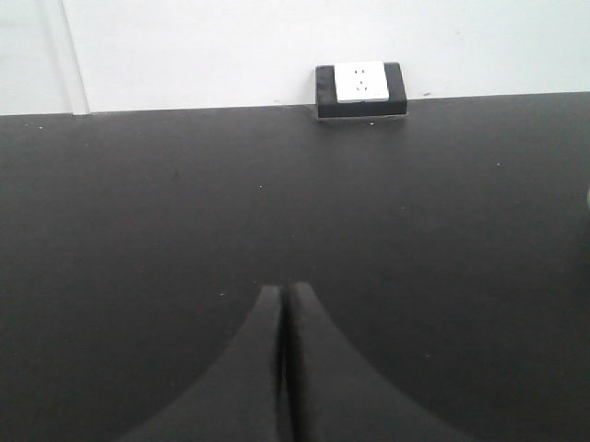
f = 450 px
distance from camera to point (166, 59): 80.7 centimeters
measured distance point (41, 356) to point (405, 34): 71.0 centimeters
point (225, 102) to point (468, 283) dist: 59.1 centimeters
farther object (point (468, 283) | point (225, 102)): point (225, 102)
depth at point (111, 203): 52.5 centimeters
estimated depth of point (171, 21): 77.6 centimeters
